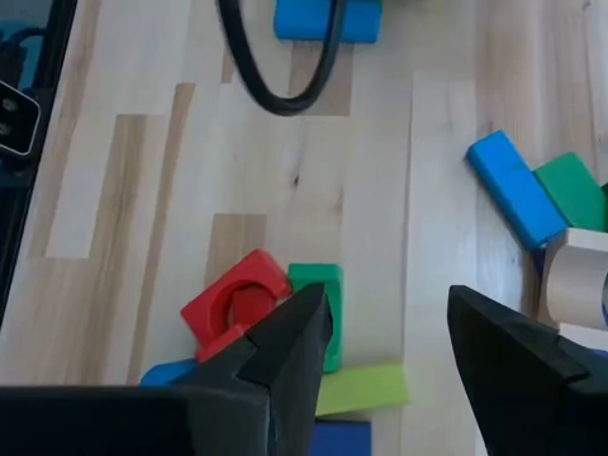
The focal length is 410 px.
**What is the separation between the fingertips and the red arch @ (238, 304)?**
Approx. 6.5 inches.

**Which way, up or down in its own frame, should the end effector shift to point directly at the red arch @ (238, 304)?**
Down.

